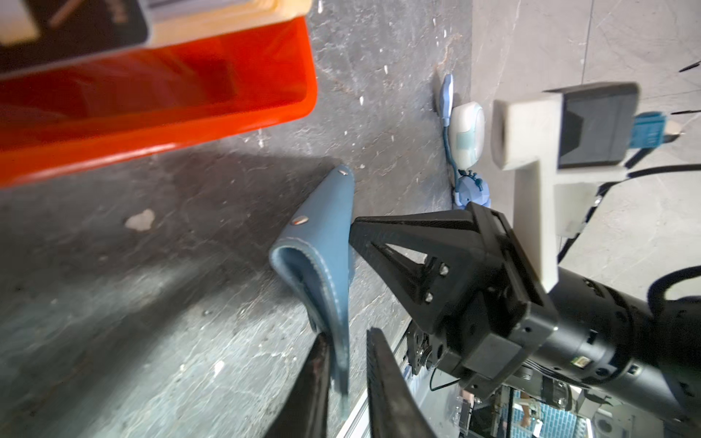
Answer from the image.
Looking at this photo, what's the depth of the point at (356, 405)? Tell me briefly.
Approximately 22.2 centimeters.
i need the depth for the point at (126, 217)
Answer in a sentence.
It's 8.4 centimeters away.
Hey, which is nearer the camera, the point at (81, 96) or the point at (416, 134)? Answer in a sentence.
That would be the point at (81, 96).
How far does the camera sit from the point at (144, 329)? Tell me briefly.
9.1 centimeters.
the depth at the point at (437, 87)? Answer in a sentence.
I'd estimate 33.2 centimeters.
i need the depth for the point at (494, 268)
Answer in a sentence.
It's 13.0 centimeters away.
